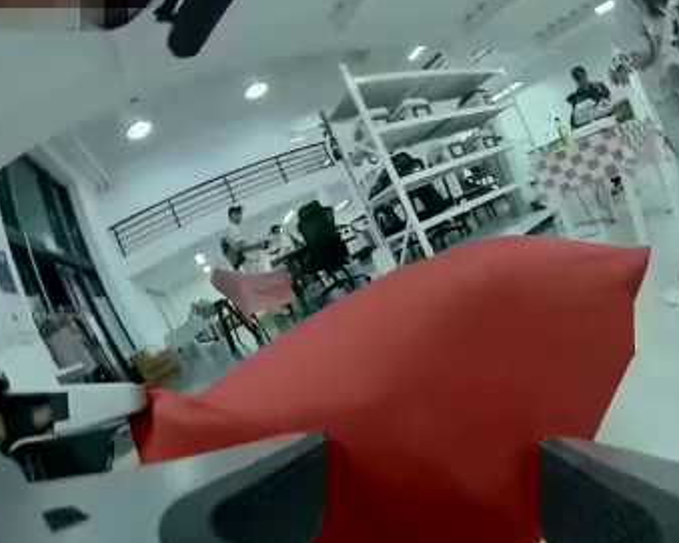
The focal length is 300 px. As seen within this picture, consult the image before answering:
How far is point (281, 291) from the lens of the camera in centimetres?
304.4

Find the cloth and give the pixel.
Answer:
(439, 409)

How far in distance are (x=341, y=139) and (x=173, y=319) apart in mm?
6050

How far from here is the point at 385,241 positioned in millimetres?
2569

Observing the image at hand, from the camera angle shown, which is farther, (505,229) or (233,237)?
(233,237)

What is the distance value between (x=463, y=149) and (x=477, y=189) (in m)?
1.075

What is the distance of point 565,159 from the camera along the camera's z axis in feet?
4.806

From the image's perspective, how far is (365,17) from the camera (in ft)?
8.664

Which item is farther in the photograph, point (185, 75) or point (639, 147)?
point (185, 75)

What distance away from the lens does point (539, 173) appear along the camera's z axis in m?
1.675

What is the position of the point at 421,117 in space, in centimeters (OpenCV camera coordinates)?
(60.6, -125.7, 223.1)

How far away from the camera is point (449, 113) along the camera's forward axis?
233.0 cm

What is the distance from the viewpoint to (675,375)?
48.9cm

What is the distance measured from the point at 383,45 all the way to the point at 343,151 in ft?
4.960

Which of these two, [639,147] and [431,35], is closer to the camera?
[639,147]

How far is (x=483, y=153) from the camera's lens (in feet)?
7.918

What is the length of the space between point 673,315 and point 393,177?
1.815 metres

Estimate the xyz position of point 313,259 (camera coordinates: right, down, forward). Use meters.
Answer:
(-0.299, -0.136, 3.509)
